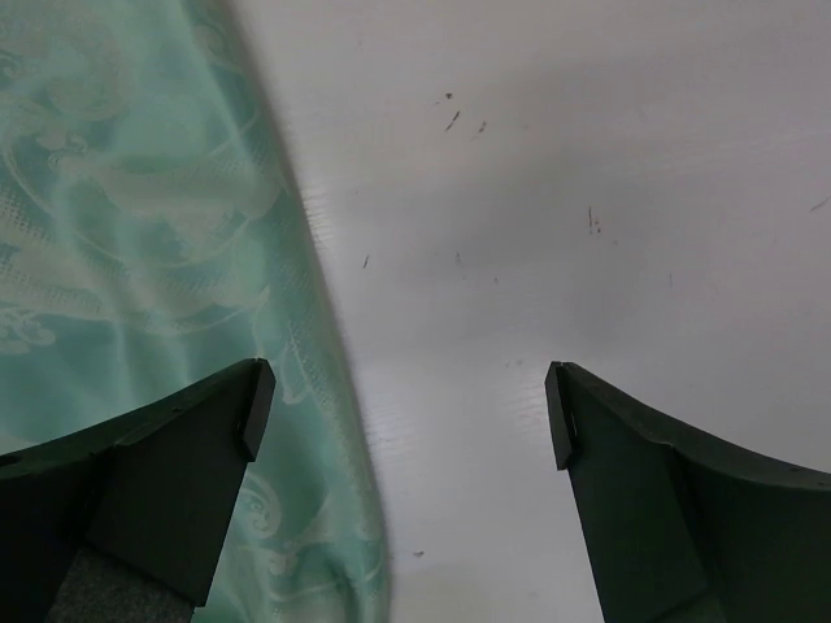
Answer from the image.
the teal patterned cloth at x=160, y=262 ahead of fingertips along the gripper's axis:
0.09 meters.
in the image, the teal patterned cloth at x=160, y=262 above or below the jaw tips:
Above.
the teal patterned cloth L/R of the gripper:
Left.
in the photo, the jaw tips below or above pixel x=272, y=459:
Above.
